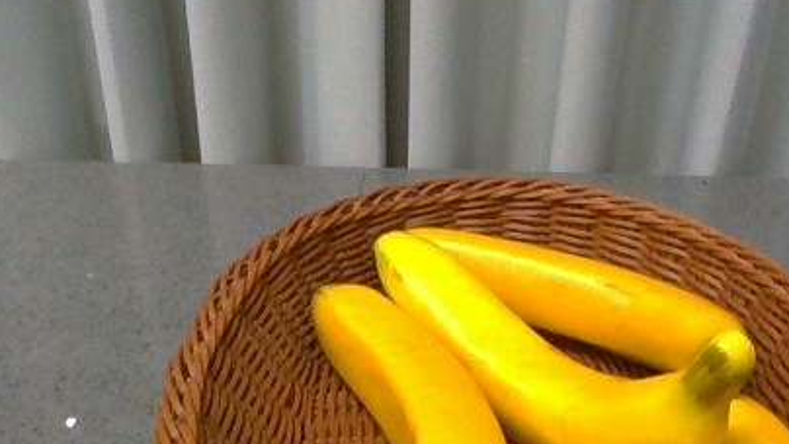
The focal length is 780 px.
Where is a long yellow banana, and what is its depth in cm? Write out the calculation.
Pixel: (649, 319)
Edge pixels: (557, 332), (583, 256)
Size in pixels = √((583 − 557)² + (332 − 256)²) = 80 px
Real size ≈ 3.8 cm
Distance from the camera = focal length × real size ÷ size in pixels = 780 × 3.8 ÷ 80 = 37.0 cm
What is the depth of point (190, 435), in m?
0.246
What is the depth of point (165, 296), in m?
0.453
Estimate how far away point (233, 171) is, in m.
0.628
